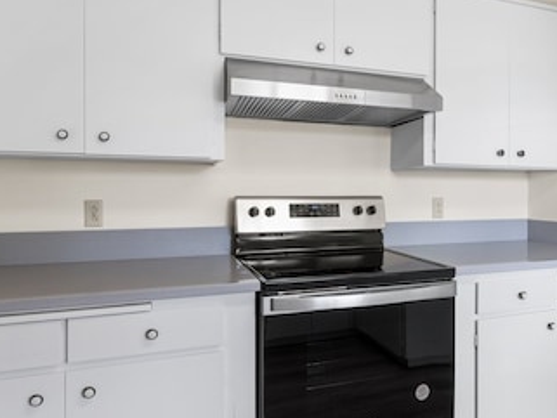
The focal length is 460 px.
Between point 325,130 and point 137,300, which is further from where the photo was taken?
point 325,130

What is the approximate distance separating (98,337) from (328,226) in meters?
1.10

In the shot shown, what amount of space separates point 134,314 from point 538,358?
1.67m

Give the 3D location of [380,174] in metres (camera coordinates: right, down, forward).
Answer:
(0.55, -0.18, 2.34)

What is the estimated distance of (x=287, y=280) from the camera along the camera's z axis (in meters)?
1.55

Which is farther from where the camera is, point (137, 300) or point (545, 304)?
point (545, 304)

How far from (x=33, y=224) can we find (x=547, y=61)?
2541 mm

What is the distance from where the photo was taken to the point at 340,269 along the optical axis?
172cm

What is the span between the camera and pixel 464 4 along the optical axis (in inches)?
81.5

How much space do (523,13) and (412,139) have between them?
0.89 m

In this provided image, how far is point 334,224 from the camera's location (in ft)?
7.07

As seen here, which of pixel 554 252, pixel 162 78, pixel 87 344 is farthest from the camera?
pixel 554 252

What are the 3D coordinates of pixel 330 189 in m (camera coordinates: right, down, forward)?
(0.27, -0.10, 2.27)

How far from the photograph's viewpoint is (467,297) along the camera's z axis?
1791mm

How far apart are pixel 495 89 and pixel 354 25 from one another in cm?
80

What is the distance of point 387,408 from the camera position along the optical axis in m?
1.67

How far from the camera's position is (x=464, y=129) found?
2.09 metres

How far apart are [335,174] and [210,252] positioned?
0.72m

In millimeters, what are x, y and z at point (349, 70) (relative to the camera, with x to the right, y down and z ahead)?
(318, -606, 1939)

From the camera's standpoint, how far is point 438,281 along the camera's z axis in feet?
5.56

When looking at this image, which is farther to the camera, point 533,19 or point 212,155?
point 533,19

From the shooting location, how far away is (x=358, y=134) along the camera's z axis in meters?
2.29

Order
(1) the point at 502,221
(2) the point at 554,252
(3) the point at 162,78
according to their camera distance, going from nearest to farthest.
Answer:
1. (3) the point at 162,78
2. (2) the point at 554,252
3. (1) the point at 502,221
